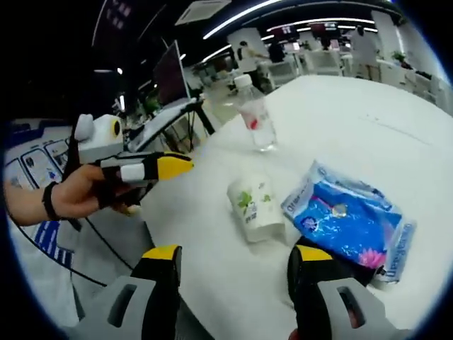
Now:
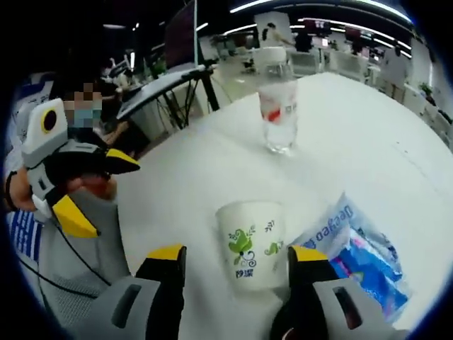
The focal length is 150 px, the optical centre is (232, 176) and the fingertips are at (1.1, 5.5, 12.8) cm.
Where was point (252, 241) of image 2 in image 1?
[251, 196]
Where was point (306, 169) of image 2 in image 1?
[288, 156]
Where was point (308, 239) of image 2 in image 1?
[295, 197]
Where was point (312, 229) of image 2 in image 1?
[297, 190]
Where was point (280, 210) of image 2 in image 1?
[268, 179]
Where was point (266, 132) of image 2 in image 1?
[253, 138]
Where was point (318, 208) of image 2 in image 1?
[301, 178]
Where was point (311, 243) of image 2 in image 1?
[297, 198]
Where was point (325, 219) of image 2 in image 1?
[305, 179]
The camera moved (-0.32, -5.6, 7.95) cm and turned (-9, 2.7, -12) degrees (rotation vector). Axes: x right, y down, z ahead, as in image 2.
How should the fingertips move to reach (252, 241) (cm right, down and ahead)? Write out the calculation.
In image 1: (251, 196)
Lens distortion: small
With the camera's turn undone = (251, 196) rotated by (9, -2.7, 12) degrees = (242, 175)
Disparity in y = 175 − 241 = -66 px
Pixels from centre = 175 − 176 = -1 px
Depth = (focal length × move down − pixels from centre × move ahead) / disparity = (150 × (-5.6) − (-1) × 7.95) / (-66) = (-840 − (-7.95)) / (-66) = -832.05 / (-66) = 12.6 cm
Right of the camera ≈ 1.7 cm
Down from the camera ≈ 5.9 cm
Offset = (right, down, depth) − fingertips = (1.7, 5.9, 12.6) − (1.1, 5.5, 12.8) = (0.6, 0.4, -0.2) cm
Between the fingers? yes
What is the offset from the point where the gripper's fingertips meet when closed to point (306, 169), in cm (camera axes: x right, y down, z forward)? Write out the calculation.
In image 1: (288, 156)
Lens distortion: small
With the camera's turn undone = (288, 156) rotated by (9, -2.7, 12) degrees = (287, 144)
Disparity in y = 144 − 169 = -25 px
Pixels from centre = 144 − 176 = -32 px
Depth = (focal length × move down − pixels from centre × move ahead) / disparity = (150 × (-5.6) − (-32) × 7.95) / (-25) = (-840 − (-254.4)) / (-25) = -585.6 / (-25) = 23.4 cm
Right of the camera ≈ 12.4 cm
Down from the camera ≈ -1.2 cm
Offset = (right, down, depth) − fingertips = (12.4, -1.2, 23.4) − (1.1, 5.5, 12.8) = (11.3, -6.7, 10.6) cm
Between the fingers? no
